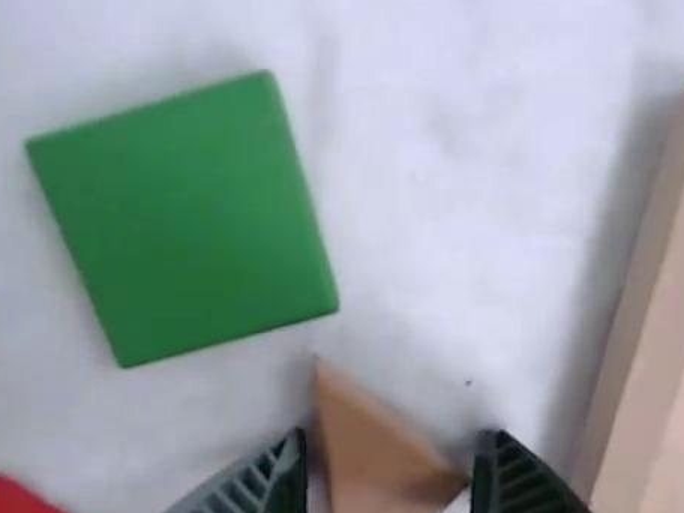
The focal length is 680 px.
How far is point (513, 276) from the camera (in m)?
0.107
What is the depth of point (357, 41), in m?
0.095
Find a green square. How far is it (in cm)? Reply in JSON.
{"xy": [179, 197], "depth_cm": 9.4}
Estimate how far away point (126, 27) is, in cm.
9.4
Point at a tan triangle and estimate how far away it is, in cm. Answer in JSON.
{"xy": [389, 479], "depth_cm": 11.0}
